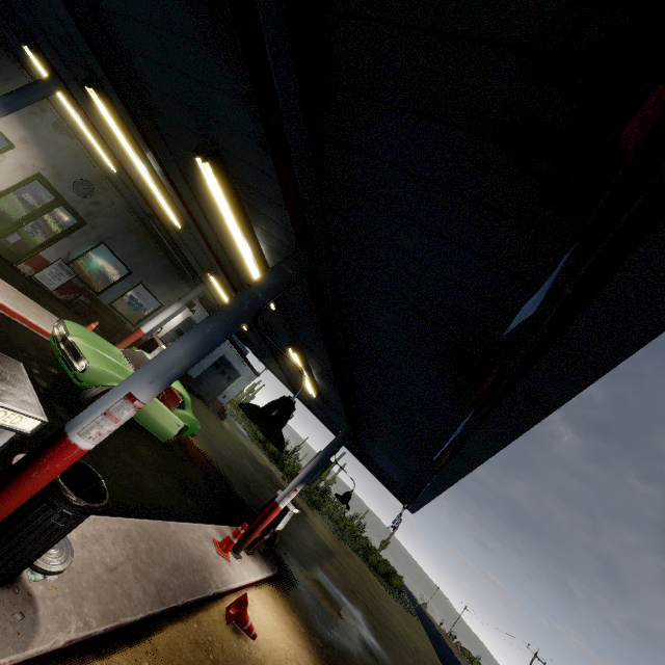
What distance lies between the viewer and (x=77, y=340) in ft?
23.6

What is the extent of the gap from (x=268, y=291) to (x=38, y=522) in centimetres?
278

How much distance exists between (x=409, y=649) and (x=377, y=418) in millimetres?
20227

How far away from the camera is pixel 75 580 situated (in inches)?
139

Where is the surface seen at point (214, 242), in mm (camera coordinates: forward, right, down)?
(6625, -2350, -1791)

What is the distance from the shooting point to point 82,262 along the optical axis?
12195mm

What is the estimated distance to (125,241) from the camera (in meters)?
12.8

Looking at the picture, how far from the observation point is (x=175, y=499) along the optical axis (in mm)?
7656

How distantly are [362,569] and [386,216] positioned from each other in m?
37.8

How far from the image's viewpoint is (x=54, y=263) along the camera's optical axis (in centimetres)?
1129

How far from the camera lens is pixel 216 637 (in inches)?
199

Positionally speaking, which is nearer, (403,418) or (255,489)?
(403,418)

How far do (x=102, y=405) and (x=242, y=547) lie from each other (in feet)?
21.4

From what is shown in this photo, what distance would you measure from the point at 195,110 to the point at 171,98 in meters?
0.54

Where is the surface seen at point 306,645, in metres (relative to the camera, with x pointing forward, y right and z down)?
(7.41, -0.59, 6.99)

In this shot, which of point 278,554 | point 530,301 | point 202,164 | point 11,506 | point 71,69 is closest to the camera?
point 530,301

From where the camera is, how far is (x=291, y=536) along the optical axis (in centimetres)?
1499

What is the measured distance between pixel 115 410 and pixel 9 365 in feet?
2.42

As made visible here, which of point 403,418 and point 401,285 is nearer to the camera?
point 401,285

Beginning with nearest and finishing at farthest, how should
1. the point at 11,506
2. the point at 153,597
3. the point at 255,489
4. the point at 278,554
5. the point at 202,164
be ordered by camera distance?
the point at 11,506 → the point at 202,164 → the point at 153,597 → the point at 278,554 → the point at 255,489

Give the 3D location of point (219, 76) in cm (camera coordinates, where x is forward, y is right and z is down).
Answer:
(278, -94, -214)

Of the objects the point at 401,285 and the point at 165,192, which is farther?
the point at 165,192

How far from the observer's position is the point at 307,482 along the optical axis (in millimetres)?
8172
